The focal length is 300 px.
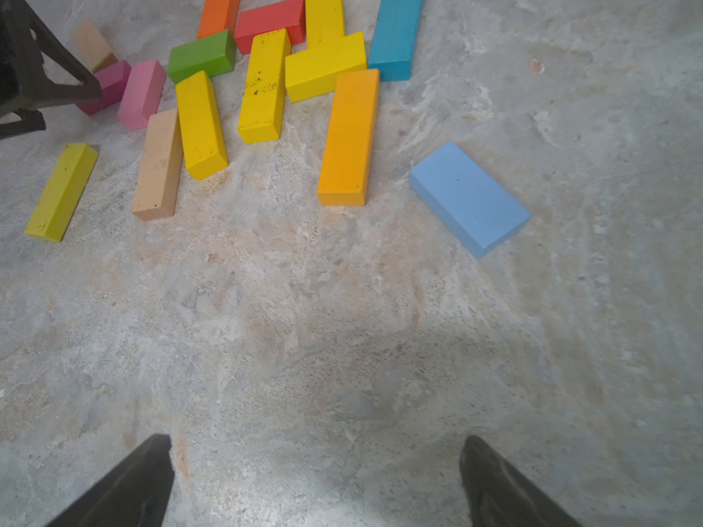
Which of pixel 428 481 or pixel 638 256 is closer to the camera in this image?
pixel 428 481

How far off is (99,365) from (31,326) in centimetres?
8.8

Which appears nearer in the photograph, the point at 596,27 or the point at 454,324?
the point at 454,324

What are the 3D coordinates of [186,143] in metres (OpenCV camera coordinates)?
(-0.134, -0.090, 0.226)

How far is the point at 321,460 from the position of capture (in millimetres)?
153

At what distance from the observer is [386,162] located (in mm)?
207

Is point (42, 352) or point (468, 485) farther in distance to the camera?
point (42, 352)

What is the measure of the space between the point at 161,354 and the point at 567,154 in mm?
277

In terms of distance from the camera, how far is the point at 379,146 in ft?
0.69

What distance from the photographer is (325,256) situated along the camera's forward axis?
191 millimetres

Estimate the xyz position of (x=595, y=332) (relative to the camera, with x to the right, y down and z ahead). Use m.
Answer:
(0.114, 0.031, 0.157)

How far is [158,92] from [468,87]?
27.5 centimetres

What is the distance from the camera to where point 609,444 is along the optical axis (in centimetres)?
14.2

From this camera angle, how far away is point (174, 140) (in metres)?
0.23

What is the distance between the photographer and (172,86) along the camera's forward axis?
27.7cm

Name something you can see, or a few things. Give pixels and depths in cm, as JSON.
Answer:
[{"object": "light blue block", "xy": [469, 198], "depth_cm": 17.3}]

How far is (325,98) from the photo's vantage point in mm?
234

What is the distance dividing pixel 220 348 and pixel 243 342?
17 mm
